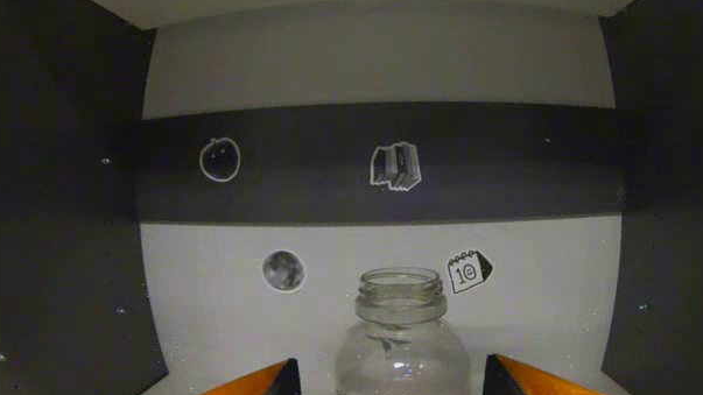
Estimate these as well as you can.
depth reading for the point at [548, 366] (mm) = 309
d(the point at [564, 334], the point at [548, 366]) (mm) = 43
less depth (the point at [241, 42] vs the point at [98, 73]) = point at [98, 73]
